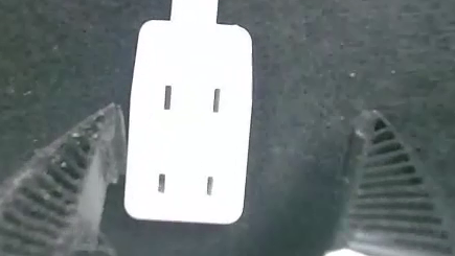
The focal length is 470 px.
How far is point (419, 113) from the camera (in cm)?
13.2
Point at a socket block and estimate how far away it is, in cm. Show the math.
Location: (188, 118)
Edge pixels: (129, 104), (251, 112)
Size in pixels = √((251 − 129)² + (112 − 104)²) = 122 px
Physical size ≈ 3.2 cm
Distance = focal length × physical size / size in pixels = 470 × 3.2 / 122 = 12.3 cm
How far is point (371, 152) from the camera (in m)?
0.105
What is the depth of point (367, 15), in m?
0.129
